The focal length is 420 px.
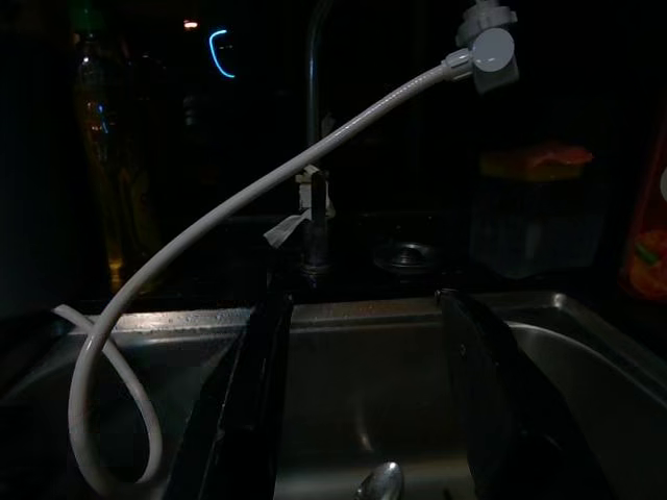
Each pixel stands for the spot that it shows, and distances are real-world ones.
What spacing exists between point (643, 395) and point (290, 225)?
1.084 ft

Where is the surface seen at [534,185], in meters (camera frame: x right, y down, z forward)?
(0.201, -0.059, 0.417)

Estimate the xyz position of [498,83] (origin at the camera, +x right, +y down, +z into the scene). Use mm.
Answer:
(128, -125, 323)

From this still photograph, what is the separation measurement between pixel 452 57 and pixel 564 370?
11.88 inches

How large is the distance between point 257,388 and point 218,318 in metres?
0.358

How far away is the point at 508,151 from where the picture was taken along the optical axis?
44.9cm

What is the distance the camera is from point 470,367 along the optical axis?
0.285ft

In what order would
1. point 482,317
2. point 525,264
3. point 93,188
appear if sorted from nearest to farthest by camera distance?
point 482,317
point 93,188
point 525,264

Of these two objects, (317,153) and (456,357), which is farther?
(317,153)

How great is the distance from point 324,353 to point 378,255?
127 mm

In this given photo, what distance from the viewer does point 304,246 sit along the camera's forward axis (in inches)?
17.50

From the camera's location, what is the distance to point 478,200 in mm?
466

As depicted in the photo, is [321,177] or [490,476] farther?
[321,177]

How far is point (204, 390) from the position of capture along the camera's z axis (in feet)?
0.237

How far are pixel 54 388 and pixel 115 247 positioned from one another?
13.2 centimetres

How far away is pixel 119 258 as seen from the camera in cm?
40.7

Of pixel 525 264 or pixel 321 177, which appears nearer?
pixel 321 177

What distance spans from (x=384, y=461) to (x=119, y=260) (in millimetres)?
350

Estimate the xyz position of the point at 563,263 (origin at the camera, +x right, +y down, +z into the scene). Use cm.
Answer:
(25.2, 2.0, 45.8)

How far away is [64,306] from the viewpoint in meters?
0.386

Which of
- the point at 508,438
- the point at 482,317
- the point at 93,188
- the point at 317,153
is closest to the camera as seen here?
the point at 508,438

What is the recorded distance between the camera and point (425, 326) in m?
0.419

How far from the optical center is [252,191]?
315 millimetres
